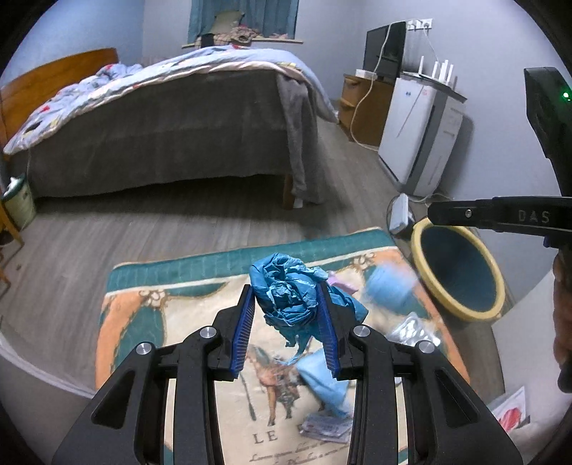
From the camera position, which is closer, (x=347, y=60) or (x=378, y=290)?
(x=378, y=290)

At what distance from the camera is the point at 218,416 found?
17.7cm

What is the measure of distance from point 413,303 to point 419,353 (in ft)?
0.923

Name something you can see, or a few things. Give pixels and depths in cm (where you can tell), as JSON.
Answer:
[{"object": "bed", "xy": [161, 136], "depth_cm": 59.0}, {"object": "crumpled blue paper wad", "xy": [286, 296], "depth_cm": 11.1}, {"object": "white appliance", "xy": [418, 132], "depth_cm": 79.3}, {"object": "patterned rug", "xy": [161, 322], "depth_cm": 24.8}, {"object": "printed wrapper", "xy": [325, 427]}, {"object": "blister pack", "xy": [411, 329], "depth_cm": 25.4}]

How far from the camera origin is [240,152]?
0.644m

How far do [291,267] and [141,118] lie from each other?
0.774 m

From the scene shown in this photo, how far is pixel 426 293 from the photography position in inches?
12.02

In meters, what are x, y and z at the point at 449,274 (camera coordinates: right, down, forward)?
(0.430, 0.099, 0.457)

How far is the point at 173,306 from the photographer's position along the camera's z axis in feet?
0.871

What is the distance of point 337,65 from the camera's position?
222.4 cm

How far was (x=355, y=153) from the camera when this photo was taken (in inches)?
51.03

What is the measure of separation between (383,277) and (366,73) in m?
1.444

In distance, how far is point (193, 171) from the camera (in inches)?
26.92

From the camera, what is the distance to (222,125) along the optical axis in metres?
0.586

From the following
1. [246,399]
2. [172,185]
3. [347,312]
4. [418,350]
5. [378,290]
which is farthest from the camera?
[172,185]

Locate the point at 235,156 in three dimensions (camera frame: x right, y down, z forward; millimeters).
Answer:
(-161, -254, 652)

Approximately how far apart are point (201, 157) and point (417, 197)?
1.030 metres

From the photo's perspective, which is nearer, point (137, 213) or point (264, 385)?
point (264, 385)
